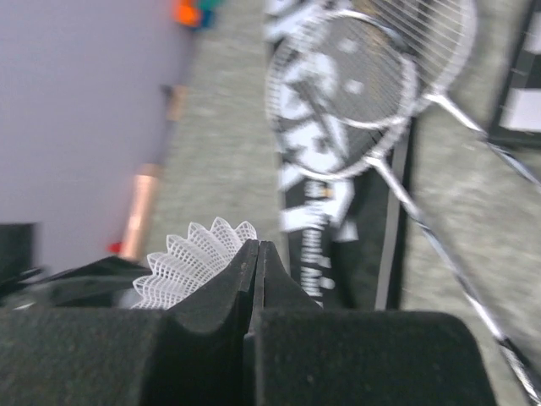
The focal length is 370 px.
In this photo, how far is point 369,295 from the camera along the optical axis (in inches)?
15.36

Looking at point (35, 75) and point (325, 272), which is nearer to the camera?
point (325, 272)

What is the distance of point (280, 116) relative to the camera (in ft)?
1.780

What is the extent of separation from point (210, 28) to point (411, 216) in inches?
23.16

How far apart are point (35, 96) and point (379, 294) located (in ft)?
2.059

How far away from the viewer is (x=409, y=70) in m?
0.410

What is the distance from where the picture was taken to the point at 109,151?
722 millimetres

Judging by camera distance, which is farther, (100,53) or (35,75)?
(100,53)

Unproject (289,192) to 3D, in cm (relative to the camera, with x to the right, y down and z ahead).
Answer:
(2.6, -1.4, 49.9)

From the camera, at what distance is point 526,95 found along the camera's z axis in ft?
1.058

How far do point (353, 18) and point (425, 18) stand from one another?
3.87 inches

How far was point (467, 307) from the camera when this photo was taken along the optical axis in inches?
13.40

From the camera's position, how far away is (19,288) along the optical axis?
390mm

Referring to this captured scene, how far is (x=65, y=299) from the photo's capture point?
0.342 m

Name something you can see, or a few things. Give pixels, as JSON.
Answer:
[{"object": "shuttlecock", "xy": [188, 258]}]

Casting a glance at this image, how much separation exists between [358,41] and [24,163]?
57.3 cm

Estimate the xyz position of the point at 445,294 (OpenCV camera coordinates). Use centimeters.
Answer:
(17.0, 8.9, 35.5)

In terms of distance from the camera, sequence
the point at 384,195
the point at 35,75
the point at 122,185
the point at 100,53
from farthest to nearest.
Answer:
the point at 122,185, the point at 100,53, the point at 35,75, the point at 384,195
